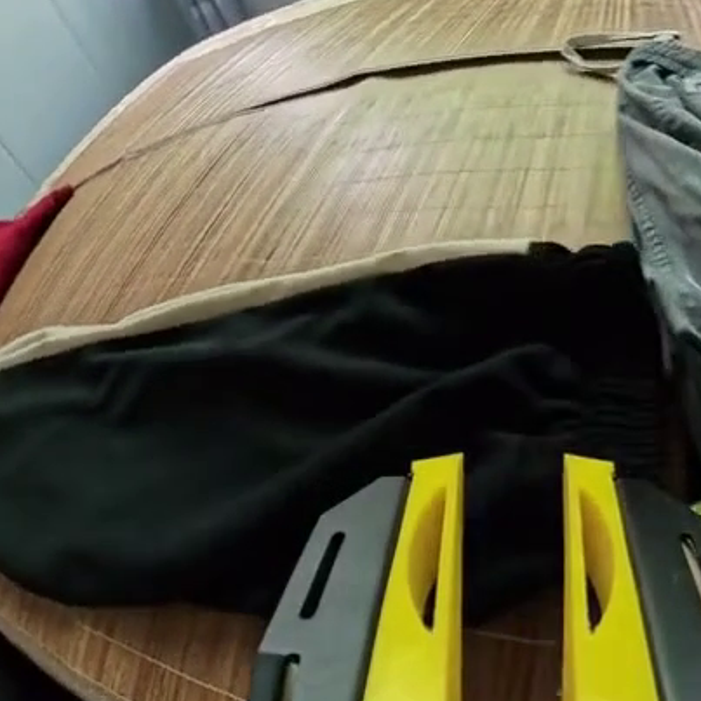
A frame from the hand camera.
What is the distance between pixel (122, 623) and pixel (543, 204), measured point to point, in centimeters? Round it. 46
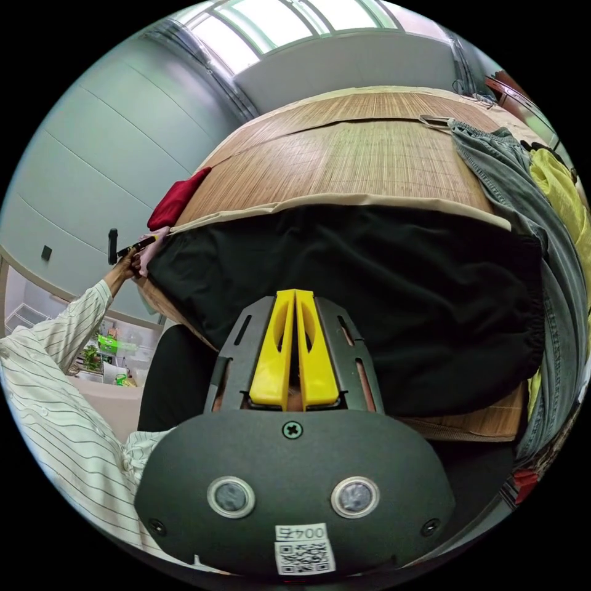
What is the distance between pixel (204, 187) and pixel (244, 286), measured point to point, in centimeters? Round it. 72
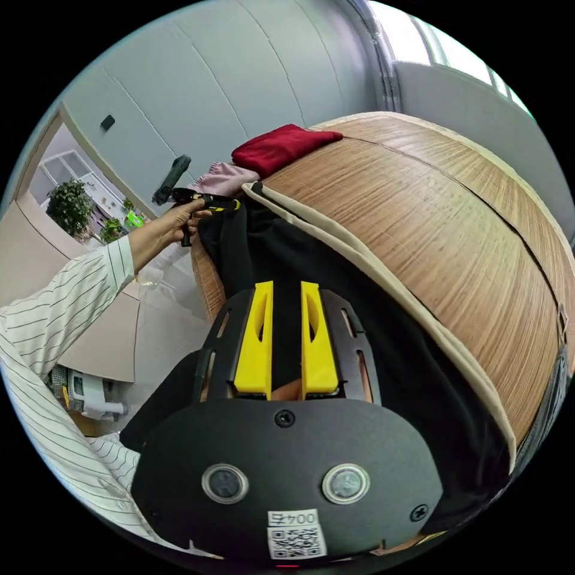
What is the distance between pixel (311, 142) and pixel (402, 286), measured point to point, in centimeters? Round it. 64
